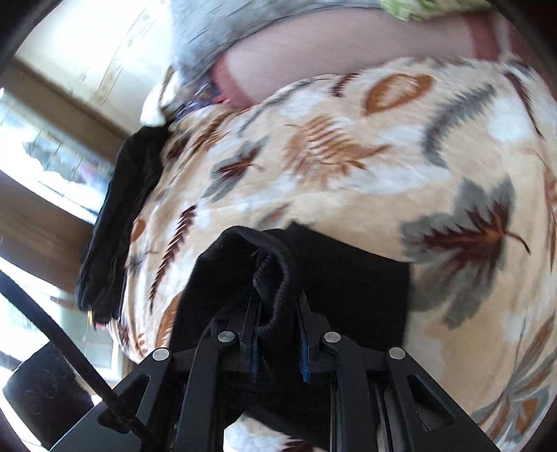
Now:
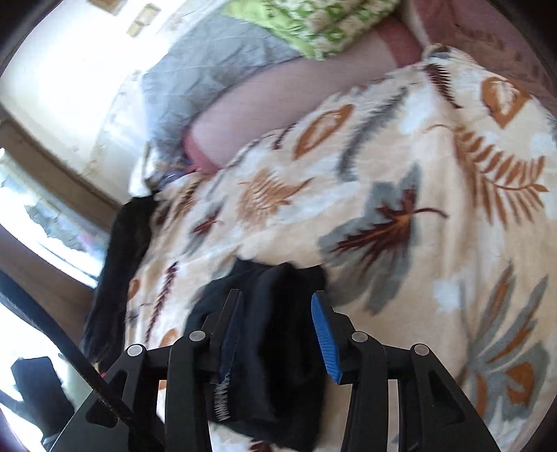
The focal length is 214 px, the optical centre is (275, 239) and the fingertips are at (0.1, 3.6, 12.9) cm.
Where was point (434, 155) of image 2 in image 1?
[528, 182]
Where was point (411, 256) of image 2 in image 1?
[495, 279]
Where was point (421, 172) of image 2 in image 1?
[513, 191]
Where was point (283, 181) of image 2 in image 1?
[351, 137]
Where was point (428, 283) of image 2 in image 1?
[502, 311]
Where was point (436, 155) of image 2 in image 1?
[530, 182]
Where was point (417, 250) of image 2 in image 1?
[501, 276]
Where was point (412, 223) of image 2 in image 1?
[501, 244]
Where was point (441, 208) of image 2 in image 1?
[527, 241]
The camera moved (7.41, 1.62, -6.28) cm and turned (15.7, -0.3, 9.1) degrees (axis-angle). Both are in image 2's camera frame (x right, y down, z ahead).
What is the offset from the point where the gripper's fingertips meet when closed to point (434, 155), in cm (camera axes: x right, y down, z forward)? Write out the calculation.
Same point in image 1: (528, 182)
Lens distortion: too large to triangulate
Depth by eye: about 16.0 cm
Right of the camera: about 16.2 cm
Down from the camera: about -8.5 cm
Offset = (right, down, depth) - fingertips = (16.2, -8.5, 16.0) - (0.1, 3.6, 12.9) = (16.1, -12.1, 3.1) cm
Between the fingers? no
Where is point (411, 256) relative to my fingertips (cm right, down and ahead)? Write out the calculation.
Same point in image 1: (495, 279)
Lens distortion: too large to triangulate
Depth by eye: about 15.7 cm
Right of the camera: about 11.8 cm
Down from the camera: about 1.5 cm
Offset = (right, down, depth) - fingertips = (11.8, 1.5, 15.7) - (0.1, 3.6, 12.9) = (11.7, -2.1, 2.8) cm
Between the fingers? no
